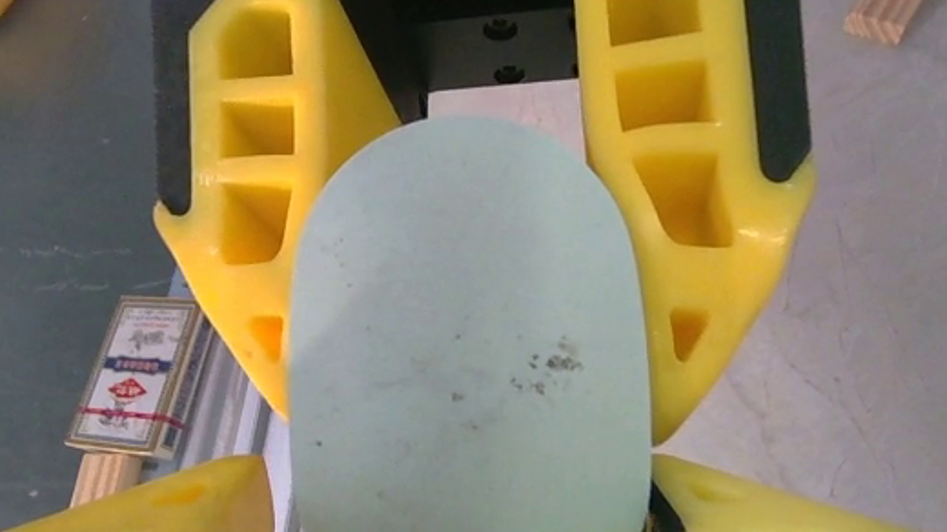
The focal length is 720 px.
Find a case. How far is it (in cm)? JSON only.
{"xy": [470, 387], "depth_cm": 7.5}
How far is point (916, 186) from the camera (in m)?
0.348
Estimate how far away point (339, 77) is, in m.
0.098
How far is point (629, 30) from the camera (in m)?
0.093
